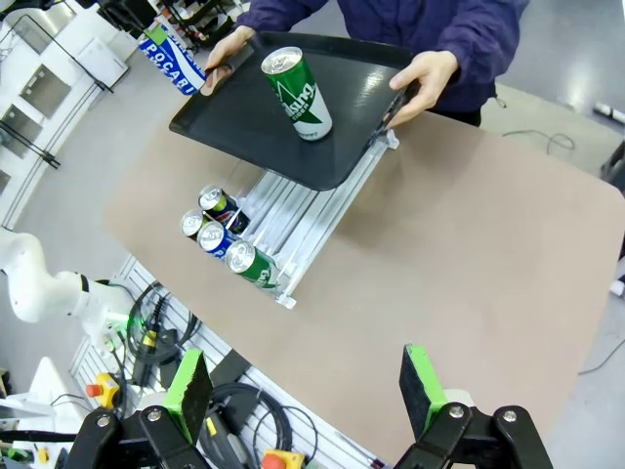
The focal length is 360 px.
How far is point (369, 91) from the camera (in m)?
0.512
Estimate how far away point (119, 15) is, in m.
0.360
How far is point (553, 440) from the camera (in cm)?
100.6
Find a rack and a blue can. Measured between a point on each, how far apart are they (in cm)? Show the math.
Rack: at (294, 219), depth ≈ 67.3 cm
Blue can: at (216, 238), depth ≈ 55.0 cm
Offset in the image plane ≈ 12.4 cm
Depth offset = 67.3 − 55.0 = 12.3 cm
Distance = √(offset in the image plane² + depth offset²) = √(12.4² + 12.3²) = 17.5 cm
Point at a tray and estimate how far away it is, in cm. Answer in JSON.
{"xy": [241, 121], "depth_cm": 59.5}
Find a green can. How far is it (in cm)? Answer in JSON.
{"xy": [285, 68], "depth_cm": 39.7}
